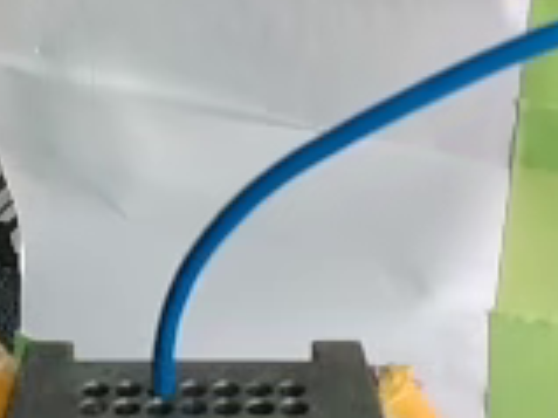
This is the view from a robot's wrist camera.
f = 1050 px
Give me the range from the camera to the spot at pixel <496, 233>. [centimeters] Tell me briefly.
The depth of the spot at pixel <496, 233> is 38.2 cm.
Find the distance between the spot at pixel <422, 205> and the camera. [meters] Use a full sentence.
The spot at pixel <422, 205> lies at roughly 0.390 m from the camera.
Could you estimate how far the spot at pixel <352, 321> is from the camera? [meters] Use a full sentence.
The estimated depth of the spot at pixel <352, 321> from the camera is 0.442 m.
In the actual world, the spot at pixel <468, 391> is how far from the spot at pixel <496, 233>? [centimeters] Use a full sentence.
The distance separating the spot at pixel <468, 391> and the spot at pixel <496, 233> is roughly 8.5 cm.
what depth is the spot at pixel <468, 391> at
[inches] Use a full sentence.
The spot at pixel <468, 391> lies at roughly 17.2 in from the camera.
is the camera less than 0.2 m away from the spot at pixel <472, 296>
Nope.
